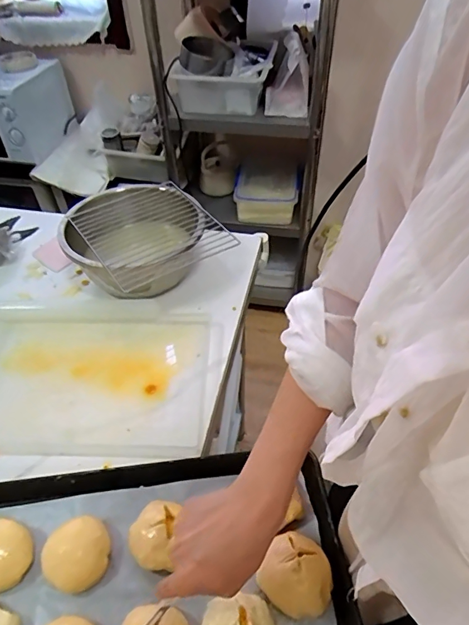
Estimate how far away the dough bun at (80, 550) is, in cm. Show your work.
Endpoints: (76, 517), (76, 594)
Physical size ≈ 8.4 cm
Apparent size = 594 - 517 = 77 px
Focal length ≈ 430 px
Distance from the camera = focal length * physical size / apparent size = 430 * 8.4 / 77 = 46.9 cm
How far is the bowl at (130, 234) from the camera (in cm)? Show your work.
Endpoints: (57, 235), (201, 235)
Physical size ≈ 26.4 cm
Apparent size = 201 - 57 = 144 px
Distance from the camera = focal length * physical size / apparent size = 430 * 26.4 / 144 = 78.8 cm
